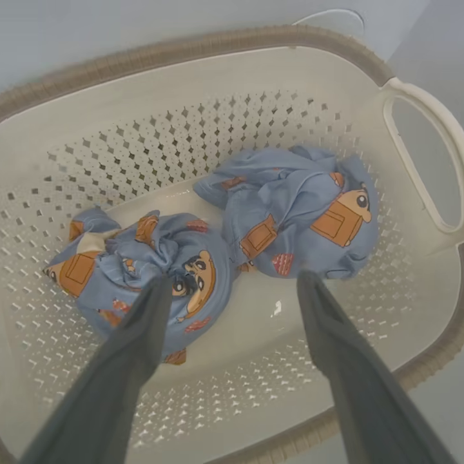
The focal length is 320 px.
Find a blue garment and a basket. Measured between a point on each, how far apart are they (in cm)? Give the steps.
Blue garment: at (297, 197), depth ~ 23.0 cm
Basket: at (105, 136), depth ~ 22.7 cm
Gap across the image ~ 14.6 cm
Depth gap = 23.0 - 22.7 = 0.3 cm
Distance = sqrt(gap across the image**2 + depth gap**2) = sqrt(14.6**2 + 0.3**2) = 14.6 cm
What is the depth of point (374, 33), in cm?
26.2
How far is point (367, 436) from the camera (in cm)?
6.1
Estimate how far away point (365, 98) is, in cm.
21.9
